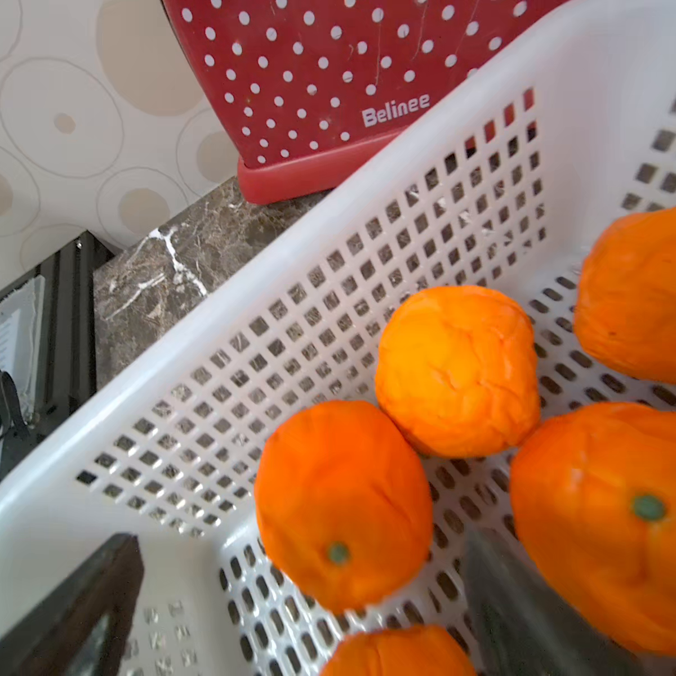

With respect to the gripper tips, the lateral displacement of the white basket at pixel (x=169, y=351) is 52 mm to the left.
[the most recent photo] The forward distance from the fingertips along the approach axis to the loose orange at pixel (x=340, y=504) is 25 mm.
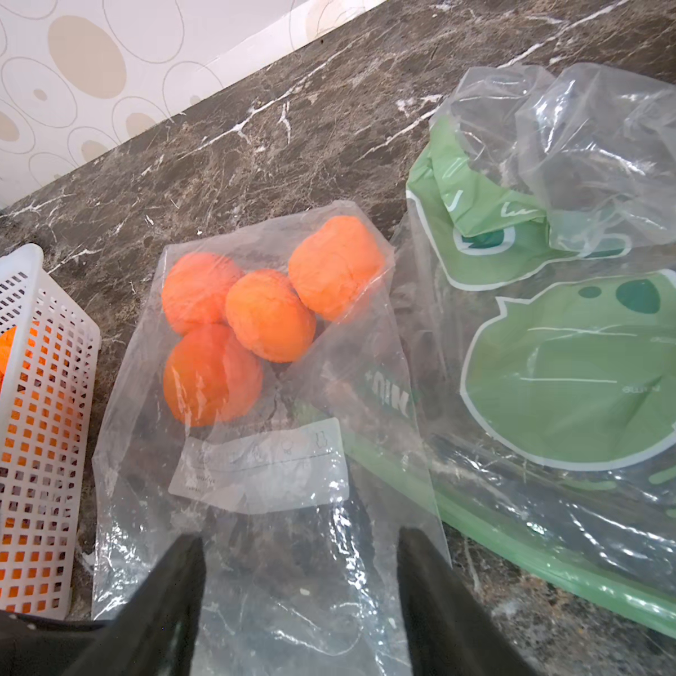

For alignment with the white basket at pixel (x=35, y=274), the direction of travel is left.
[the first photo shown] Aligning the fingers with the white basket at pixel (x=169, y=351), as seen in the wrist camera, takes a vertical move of 18 mm up.
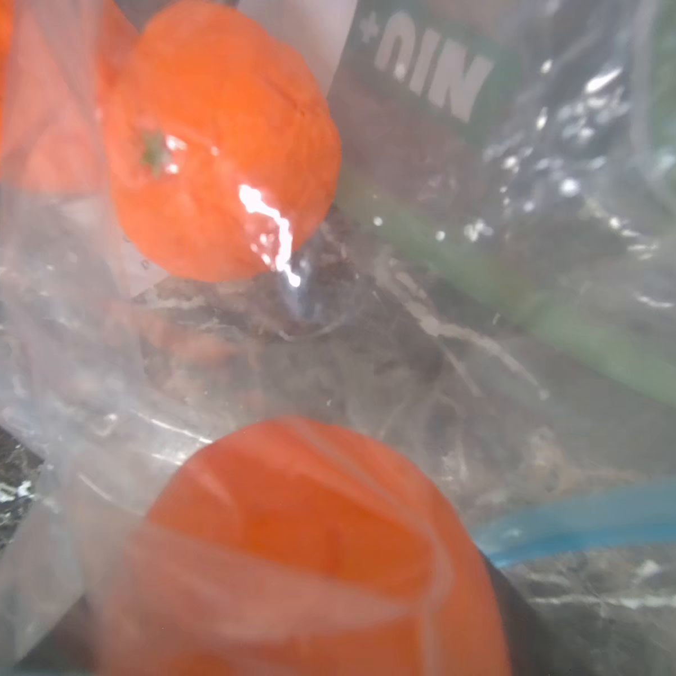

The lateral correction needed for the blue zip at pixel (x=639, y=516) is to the right.
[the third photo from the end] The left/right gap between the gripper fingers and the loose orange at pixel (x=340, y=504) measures 12 mm to the right.
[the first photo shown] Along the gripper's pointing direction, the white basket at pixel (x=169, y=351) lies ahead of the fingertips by 65 mm.
